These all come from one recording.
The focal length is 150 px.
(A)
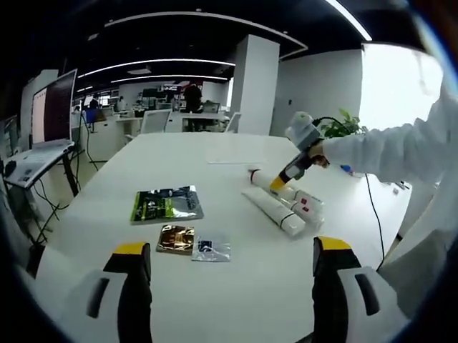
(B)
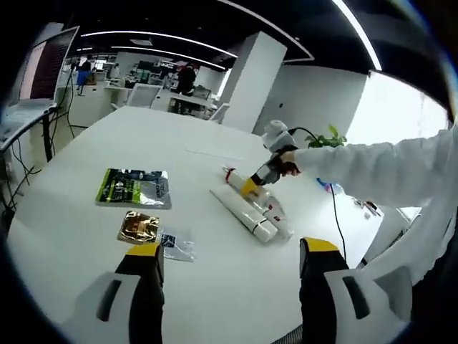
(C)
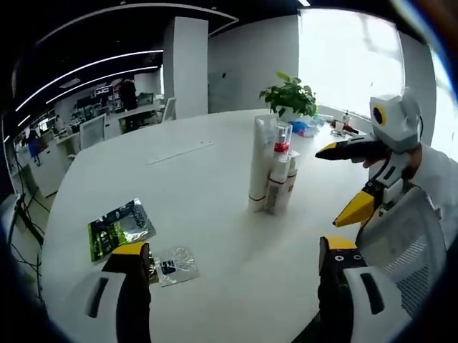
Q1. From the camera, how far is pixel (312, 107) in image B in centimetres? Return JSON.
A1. {"answer_cm": 258}

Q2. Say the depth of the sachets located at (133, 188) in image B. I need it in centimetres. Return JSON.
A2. {"answer_cm": 27}

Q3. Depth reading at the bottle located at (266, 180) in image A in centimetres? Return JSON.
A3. {"answer_cm": 42}

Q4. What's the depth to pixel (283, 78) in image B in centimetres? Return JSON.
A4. {"answer_cm": 332}

